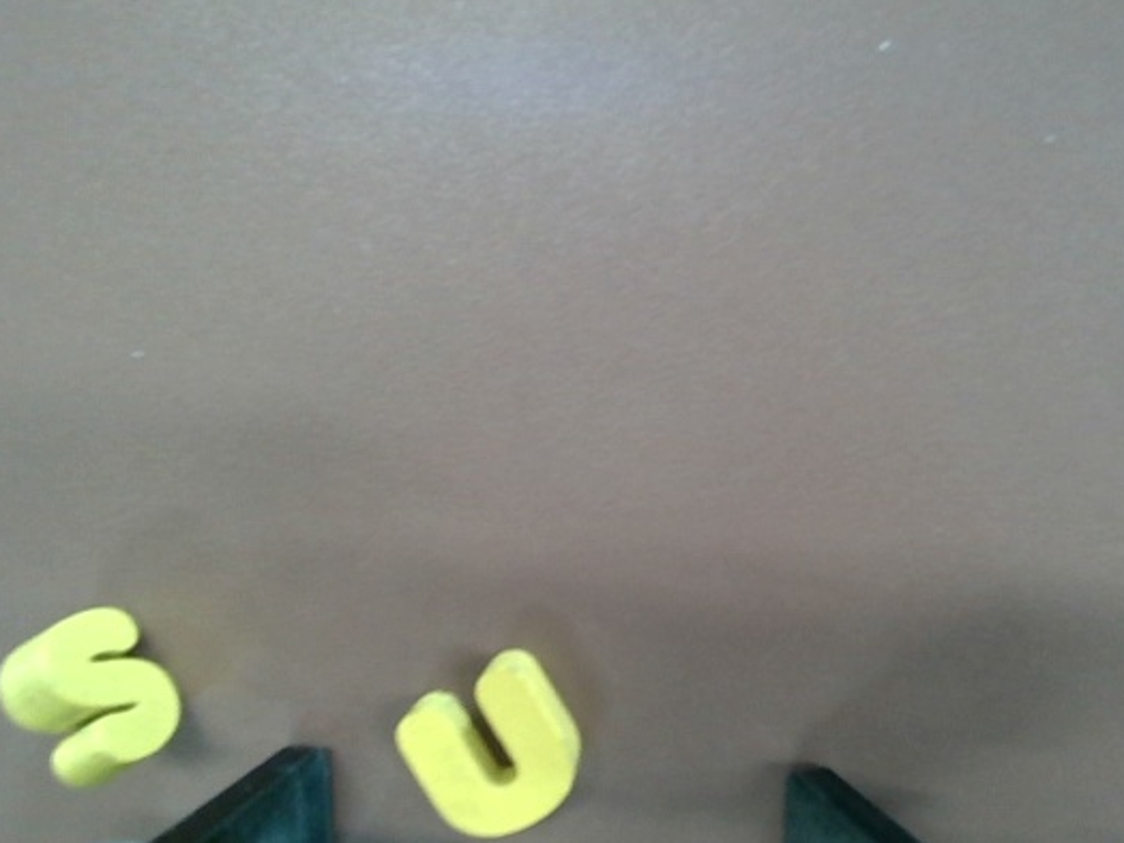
### How long is the small yellow letter near (69,681), measured along its longest visible side?
0.9 inches.

